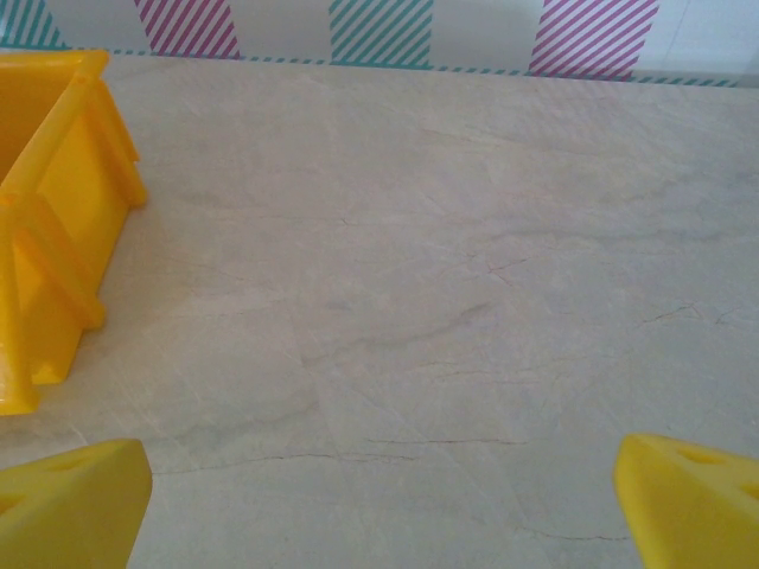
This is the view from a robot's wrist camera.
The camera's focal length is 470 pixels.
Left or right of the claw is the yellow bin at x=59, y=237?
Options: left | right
left
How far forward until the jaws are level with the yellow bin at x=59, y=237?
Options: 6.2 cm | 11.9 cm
11.9 cm
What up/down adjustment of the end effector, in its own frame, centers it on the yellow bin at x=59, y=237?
0.4 cm up.
